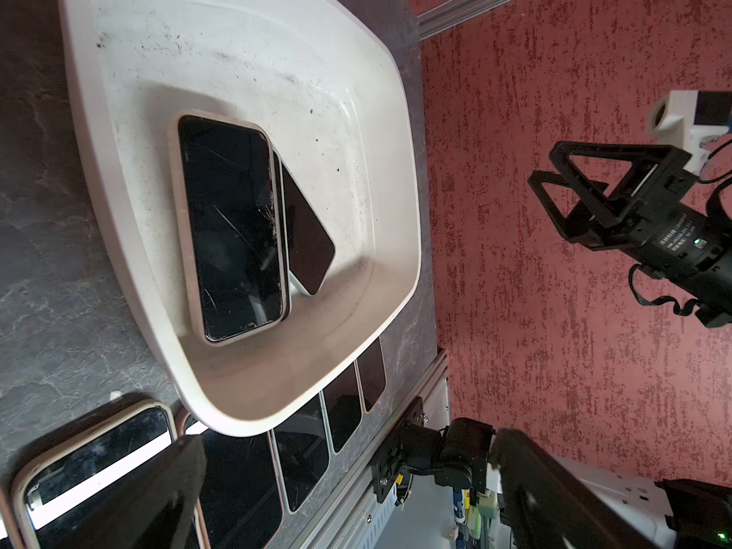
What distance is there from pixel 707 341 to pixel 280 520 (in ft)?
2.476

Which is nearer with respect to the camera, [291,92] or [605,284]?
[291,92]

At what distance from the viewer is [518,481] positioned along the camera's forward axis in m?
0.089

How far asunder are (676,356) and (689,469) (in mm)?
210

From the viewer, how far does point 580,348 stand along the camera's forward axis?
0.674 metres

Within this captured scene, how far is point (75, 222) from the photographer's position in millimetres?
168

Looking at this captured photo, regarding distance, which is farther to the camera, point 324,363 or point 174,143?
point 324,363

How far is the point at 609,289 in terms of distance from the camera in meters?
0.635

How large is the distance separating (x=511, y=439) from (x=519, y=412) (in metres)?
0.778

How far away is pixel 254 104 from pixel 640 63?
2.247 ft

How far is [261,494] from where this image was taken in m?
0.271

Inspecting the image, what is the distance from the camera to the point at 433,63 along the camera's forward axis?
726mm

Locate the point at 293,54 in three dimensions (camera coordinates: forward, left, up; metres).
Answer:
(0.301, 0.073, 0.205)

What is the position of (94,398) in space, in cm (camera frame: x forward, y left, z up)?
(17.5, 16.2, -6.9)

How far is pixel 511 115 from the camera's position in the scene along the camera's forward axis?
26.38 inches

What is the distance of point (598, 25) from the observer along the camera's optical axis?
0.584 metres

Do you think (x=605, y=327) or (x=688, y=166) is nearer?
(x=688, y=166)

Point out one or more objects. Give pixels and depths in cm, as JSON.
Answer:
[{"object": "pink-cased phone", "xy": [231, 228], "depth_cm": 22.7}]
